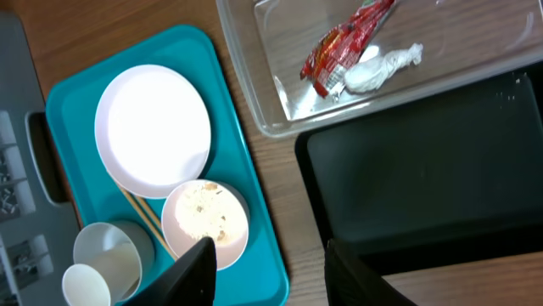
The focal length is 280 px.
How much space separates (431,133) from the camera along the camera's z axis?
320 mm

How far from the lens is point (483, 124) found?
30.7 cm

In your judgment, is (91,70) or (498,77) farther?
(91,70)

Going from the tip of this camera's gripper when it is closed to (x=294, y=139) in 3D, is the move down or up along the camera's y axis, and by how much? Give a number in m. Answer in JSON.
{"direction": "up", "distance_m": 0.051}

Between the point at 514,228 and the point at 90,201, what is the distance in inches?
23.23

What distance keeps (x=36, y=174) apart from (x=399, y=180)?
0.53m

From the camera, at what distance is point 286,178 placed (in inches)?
14.55

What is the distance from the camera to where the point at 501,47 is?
11.59 inches

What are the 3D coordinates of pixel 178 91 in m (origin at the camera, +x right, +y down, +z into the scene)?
(-0.124, -0.083, 0.377)

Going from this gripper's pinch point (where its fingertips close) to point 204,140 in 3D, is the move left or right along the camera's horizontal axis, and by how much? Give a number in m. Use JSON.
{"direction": "left", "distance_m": 0.087}

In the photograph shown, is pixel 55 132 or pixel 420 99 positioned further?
pixel 55 132

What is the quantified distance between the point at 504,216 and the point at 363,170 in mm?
164

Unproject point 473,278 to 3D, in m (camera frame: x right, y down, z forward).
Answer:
(0.246, 0.153, 0.329)

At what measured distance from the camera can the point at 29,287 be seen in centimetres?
38.3

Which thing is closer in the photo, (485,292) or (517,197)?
(517,197)

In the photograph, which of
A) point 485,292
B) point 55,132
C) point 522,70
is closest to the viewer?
point 522,70

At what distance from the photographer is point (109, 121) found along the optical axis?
40.5cm

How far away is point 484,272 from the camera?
325 mm

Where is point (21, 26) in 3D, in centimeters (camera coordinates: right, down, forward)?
(-39.8, -20.1, 43.9)

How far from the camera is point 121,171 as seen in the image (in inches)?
16.06

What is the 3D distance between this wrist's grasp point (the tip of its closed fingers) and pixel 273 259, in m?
0.31

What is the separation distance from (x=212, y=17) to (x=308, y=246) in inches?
13.20

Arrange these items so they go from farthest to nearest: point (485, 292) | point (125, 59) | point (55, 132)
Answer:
point (55, 132), point (125, 59), point (485, 292)

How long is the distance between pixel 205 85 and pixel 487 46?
0.34m

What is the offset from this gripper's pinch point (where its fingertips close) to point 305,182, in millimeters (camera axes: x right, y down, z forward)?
(47, 5, 265)

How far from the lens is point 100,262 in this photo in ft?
1.19

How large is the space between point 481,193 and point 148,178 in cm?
43.2
